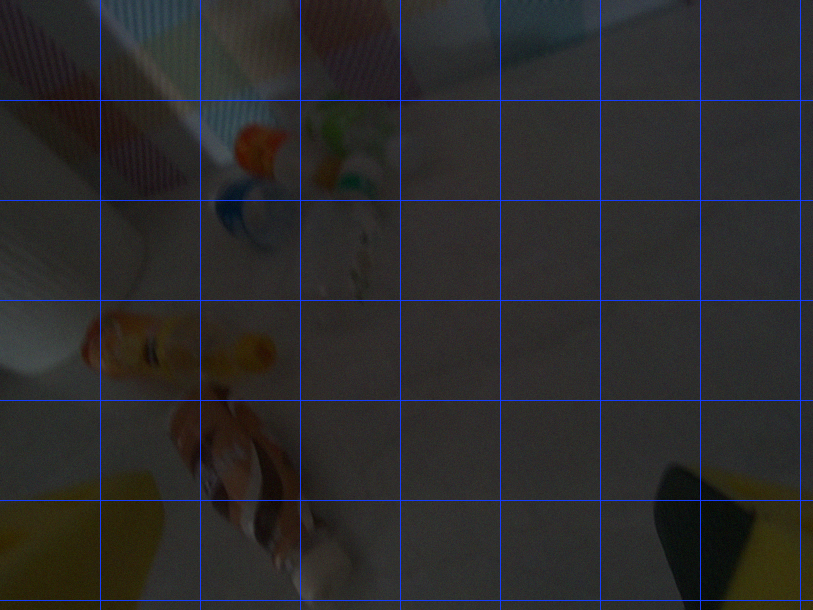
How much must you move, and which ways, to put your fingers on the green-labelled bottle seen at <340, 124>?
61 mm to the left, then 19 mm up, then 438 mm forward
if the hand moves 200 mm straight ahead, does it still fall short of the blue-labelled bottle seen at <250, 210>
yes
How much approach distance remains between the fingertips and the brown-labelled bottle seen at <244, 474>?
around 161 mm
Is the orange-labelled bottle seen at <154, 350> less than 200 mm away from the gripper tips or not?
no
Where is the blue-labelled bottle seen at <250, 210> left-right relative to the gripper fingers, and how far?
144 mm to the left
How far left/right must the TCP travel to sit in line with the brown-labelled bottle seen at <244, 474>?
98 mm to the left
